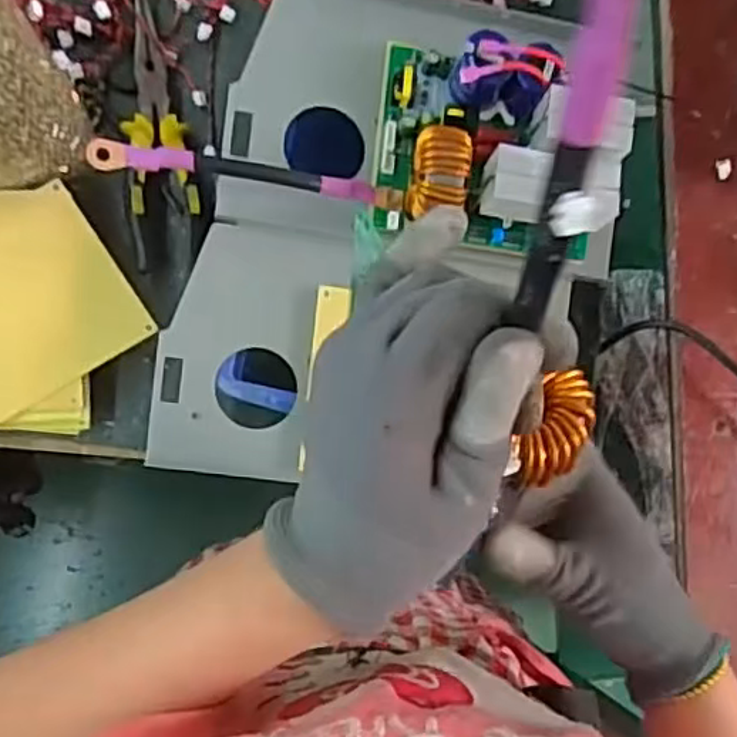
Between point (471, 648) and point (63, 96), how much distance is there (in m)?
0.462

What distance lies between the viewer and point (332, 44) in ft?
1.909

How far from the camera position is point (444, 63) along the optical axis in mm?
574

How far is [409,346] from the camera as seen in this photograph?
247mm

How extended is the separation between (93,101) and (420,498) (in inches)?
20.29

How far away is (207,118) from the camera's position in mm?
661

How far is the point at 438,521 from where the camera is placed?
0.811 ft

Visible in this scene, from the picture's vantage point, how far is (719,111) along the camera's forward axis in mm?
630

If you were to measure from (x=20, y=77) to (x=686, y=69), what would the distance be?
0.462 metres

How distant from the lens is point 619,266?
107.4cm

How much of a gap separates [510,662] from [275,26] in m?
0.436

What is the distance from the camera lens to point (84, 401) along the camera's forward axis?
23.98 inches

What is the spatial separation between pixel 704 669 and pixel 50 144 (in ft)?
1.740

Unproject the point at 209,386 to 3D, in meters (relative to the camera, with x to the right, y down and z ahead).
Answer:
(-0.105, 0.016, 0.562)

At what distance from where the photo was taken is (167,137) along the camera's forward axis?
647 millimetres

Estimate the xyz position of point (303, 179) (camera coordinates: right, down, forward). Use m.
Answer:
(-0.039, -0.115, 0.551)

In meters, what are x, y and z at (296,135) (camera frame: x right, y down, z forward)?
(-0.045, -0.149, 0.579)
